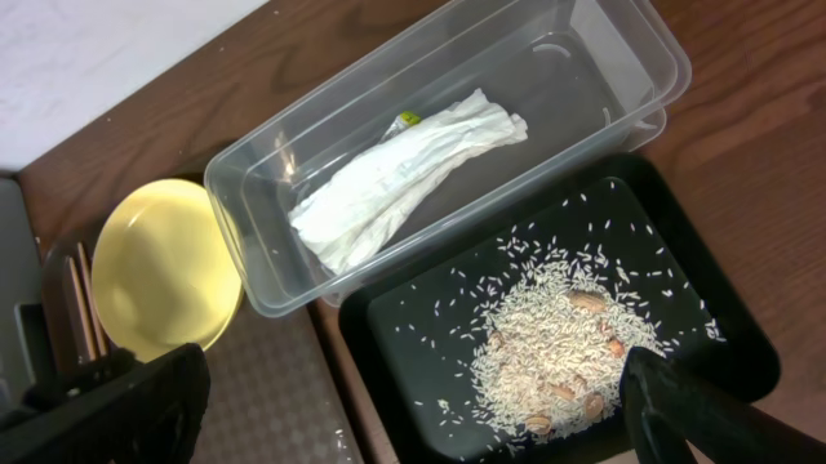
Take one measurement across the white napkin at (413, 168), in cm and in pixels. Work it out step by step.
Real size ≈ 19.5 cm
Edge pixels: (309, 248), (497, 105)
Size in pixels = √((497 - 309)² + (248 - 105)²) = 236 px
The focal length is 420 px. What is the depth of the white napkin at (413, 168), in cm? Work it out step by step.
Depth = focal length · real size / size in pixels = 420 · 19.5 / 236 = 34.7 cm
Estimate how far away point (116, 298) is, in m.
0.447
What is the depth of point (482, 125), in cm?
33.8
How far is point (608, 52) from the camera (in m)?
0.307
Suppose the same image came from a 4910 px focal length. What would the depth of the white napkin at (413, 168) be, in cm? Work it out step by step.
Depth = focal length · real size / size in pixels = 4910 · 19.5 / 236 = 405.7 cm
